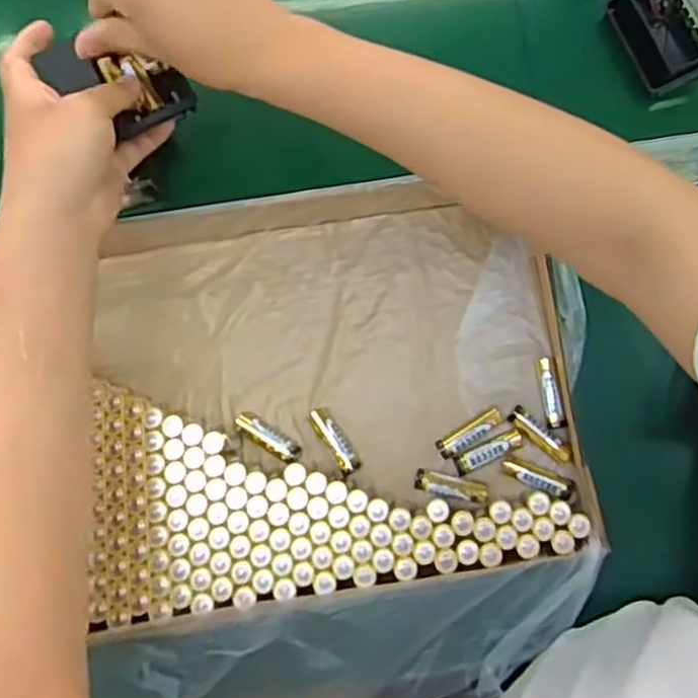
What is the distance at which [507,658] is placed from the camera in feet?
1.606

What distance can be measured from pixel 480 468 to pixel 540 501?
57 mm

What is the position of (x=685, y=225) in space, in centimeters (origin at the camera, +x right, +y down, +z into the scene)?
(16.3, -5.9, 33.1)

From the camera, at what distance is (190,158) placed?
656mm

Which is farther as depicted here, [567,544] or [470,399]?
[470,399]

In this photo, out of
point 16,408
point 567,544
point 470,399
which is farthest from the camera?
point 470,399

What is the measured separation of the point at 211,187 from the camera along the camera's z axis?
668 millimetres

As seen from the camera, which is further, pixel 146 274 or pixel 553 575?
pixel 146 274

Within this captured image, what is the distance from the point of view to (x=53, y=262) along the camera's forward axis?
1.412ft

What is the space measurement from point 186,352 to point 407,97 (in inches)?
10.24

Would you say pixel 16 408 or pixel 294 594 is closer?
pixel 16 408

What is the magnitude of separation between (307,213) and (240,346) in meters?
0.108

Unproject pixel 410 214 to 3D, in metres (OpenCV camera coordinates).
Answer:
(0.047, -0.100, 0.533)

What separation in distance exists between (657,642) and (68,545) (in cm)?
28.5

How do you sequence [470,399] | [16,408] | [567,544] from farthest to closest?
[470,399] > [567,544] > [16,408]

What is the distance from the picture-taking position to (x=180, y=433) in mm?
498

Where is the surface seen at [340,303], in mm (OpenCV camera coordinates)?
(-4, -35, 534)

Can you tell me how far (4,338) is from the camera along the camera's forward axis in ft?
1.375

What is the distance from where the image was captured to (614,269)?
0.359 meters

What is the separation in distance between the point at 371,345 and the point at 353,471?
8.6 cm

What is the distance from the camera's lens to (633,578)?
538 mm

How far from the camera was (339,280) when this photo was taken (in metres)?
0.539

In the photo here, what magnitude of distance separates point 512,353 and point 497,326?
0.071 ft
